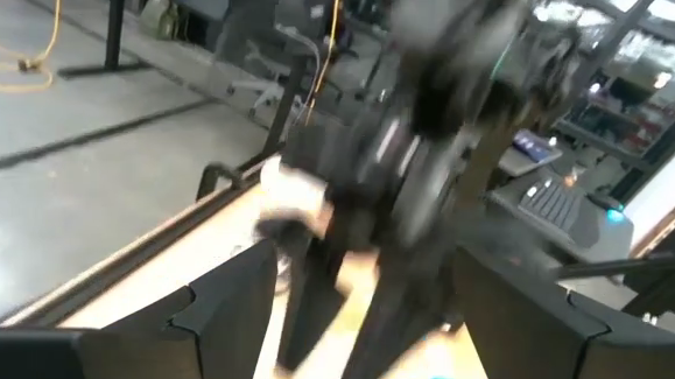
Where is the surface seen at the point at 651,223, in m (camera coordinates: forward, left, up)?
(3.252, -2.678, -0.289)

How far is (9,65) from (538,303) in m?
3.289

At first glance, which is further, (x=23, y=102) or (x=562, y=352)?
(x=23, y=102)

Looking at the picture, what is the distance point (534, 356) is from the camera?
0.071m

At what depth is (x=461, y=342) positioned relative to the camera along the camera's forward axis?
1.972 feet

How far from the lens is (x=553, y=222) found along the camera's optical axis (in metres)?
0.992

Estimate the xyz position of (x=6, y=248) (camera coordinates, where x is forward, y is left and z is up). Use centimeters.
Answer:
(134.3, 121.8, -21.9)

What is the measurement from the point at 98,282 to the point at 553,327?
1.576 ft

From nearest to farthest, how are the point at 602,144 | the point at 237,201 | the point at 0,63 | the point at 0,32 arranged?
the point at 237,201 → the point at 0,63 → the point at 0,32 → the point at 602,144

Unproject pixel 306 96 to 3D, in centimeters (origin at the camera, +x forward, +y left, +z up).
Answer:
(261.6, 22.0, 64.7)

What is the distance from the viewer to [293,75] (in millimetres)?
2381

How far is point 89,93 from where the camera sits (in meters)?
2.503

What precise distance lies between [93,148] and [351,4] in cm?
257.5

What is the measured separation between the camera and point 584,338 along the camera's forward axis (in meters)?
0.059

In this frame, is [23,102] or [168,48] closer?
[23,102]

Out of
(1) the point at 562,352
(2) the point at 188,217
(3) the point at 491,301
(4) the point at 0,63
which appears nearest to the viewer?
(1) the point at 562,352

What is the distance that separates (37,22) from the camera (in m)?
3.096

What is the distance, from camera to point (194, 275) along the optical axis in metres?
0.500

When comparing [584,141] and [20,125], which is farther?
[584,141]

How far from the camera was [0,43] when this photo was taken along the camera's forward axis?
8.434ft

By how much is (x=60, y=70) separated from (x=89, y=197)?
1484 mm

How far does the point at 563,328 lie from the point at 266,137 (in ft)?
9.979
